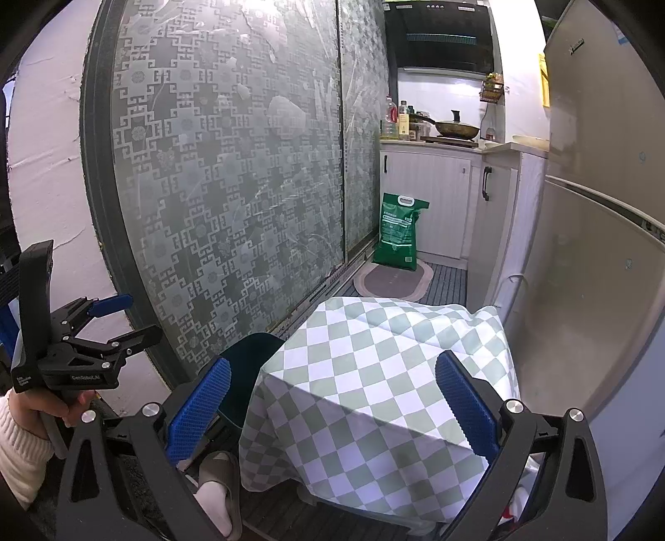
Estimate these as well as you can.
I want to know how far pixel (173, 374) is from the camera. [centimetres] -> 47.3 cm, roughly.
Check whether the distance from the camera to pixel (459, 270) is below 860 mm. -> No
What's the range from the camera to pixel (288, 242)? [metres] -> That's 0.815 m.
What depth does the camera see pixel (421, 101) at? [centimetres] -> It's 144.5 cm away.
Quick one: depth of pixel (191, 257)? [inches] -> Roughly 19.6 in from the viewpoint.
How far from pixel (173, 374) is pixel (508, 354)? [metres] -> Roughly 0.641 m.
